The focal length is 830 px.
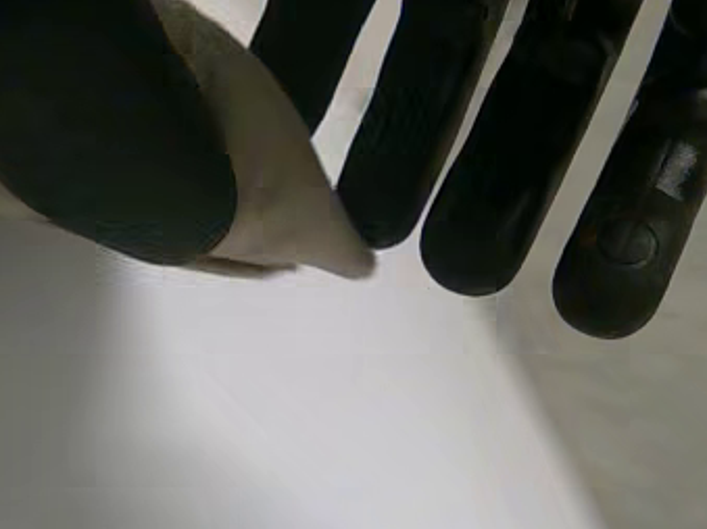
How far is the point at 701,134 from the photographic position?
118 millimetres

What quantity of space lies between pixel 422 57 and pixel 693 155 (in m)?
0.048

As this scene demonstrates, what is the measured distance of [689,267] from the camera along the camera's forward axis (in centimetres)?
62.5

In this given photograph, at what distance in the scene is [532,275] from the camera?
711mm

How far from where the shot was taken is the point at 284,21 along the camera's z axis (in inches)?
6.12

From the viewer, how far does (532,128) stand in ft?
0.431

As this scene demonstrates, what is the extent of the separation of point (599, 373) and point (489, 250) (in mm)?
540

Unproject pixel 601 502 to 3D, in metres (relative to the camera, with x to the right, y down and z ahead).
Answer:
(0.173, 0.167, 0.563)

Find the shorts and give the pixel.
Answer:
(270, 173)

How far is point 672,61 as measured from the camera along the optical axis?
12.0 cm

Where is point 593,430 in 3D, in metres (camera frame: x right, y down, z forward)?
(0.183, 0.127, 0.619)

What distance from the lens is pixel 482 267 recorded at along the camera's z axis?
0.432 feet

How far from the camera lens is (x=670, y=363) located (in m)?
0.604
